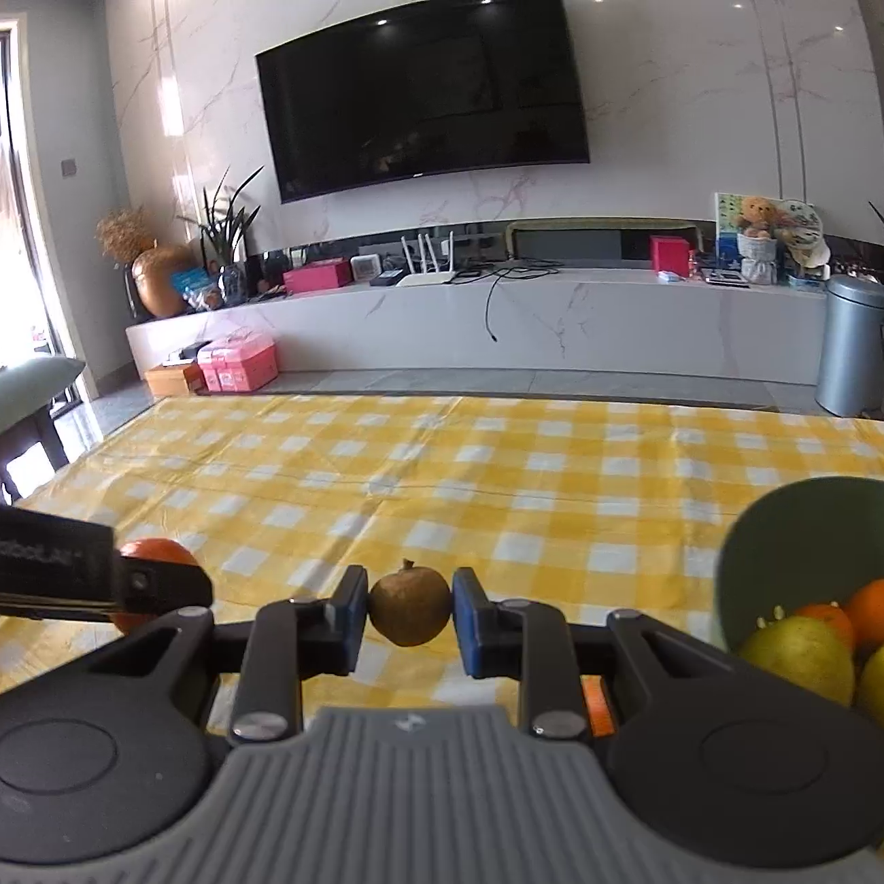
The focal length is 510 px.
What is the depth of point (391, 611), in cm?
12.6
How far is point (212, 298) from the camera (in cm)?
205.0
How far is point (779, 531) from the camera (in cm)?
19.8
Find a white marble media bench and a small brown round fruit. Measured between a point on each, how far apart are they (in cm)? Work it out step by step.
White marble media bench: pixel (554, 319), depth ≈ 154.2 cm
Small brown round fruit: pixel (411, 600), depth ≈ 12.6 cm
Difference across the image ≈ 65.7 cm
Depth difference = 154.2 - 12.6 = 141.6 cm
Straight-line distance = √(difference across the image² + depth difference²) = √(65.7² + 141.6²) = 156.1 cm
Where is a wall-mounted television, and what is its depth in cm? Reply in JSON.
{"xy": [419, 101], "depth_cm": 146.2}
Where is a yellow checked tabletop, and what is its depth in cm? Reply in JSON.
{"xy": [486, 476], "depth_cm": 40.1}
